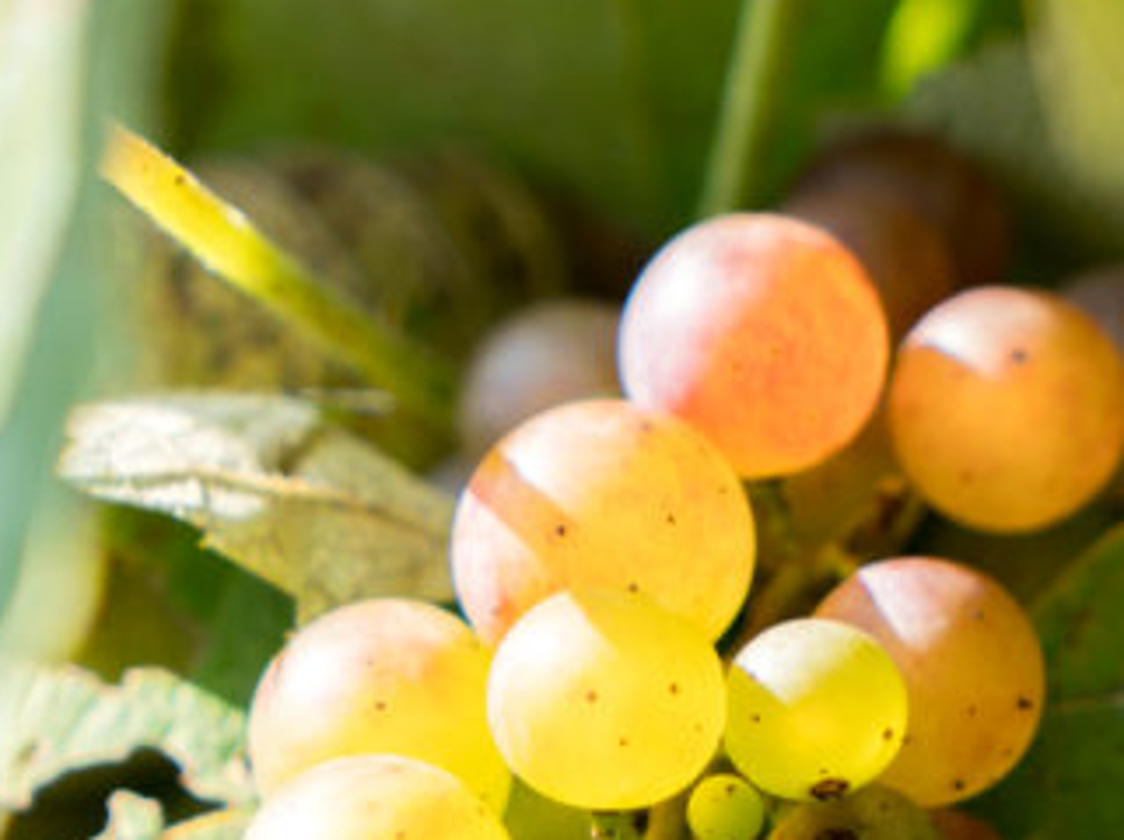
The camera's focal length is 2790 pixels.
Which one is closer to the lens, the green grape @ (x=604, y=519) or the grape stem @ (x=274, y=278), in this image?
the green grape
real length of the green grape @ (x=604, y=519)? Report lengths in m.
0.015 m
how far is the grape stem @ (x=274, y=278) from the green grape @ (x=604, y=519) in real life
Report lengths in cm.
3.7 cm
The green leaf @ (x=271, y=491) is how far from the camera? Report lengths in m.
0.163 m
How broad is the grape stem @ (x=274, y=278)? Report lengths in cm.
0.3 cm
